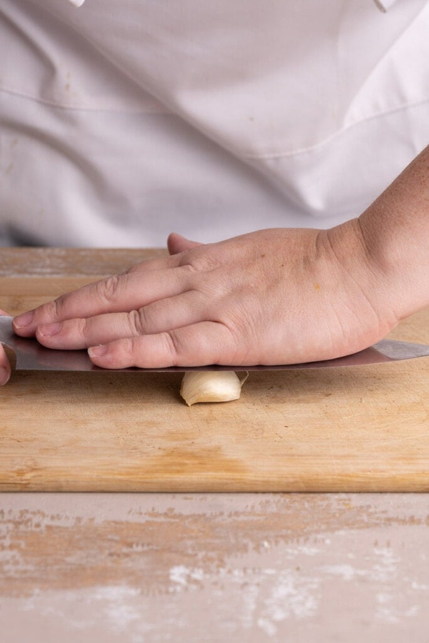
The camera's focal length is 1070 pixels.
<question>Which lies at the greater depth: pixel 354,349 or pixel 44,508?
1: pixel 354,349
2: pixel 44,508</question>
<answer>1</answer>
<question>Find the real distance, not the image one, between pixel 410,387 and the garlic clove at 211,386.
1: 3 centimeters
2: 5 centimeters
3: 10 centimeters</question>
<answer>3</answer>
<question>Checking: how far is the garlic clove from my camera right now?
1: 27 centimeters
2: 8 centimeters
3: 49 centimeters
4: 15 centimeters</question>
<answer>3</answer>
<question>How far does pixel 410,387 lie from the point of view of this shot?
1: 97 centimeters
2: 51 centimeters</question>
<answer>2</answer>
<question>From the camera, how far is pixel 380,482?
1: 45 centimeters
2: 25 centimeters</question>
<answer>1</answer>
